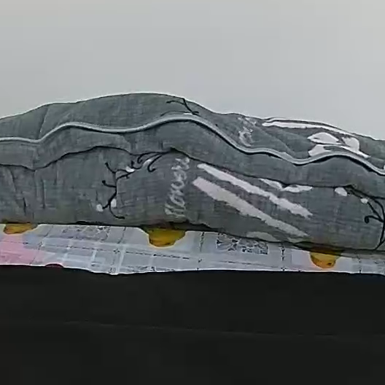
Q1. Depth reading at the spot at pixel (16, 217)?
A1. 73.3 cm

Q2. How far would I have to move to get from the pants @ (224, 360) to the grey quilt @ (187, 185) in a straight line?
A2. 32.0 cm

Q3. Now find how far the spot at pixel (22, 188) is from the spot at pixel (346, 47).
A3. 71.1 cm

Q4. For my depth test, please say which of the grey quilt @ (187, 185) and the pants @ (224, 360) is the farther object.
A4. the grey quilt

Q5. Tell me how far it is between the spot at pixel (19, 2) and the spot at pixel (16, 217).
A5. 56.2 cm

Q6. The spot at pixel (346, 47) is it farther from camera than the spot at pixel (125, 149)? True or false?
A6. true

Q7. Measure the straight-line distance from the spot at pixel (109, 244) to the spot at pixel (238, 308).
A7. 24.3 cm

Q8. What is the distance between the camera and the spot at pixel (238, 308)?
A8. 52.0 cm

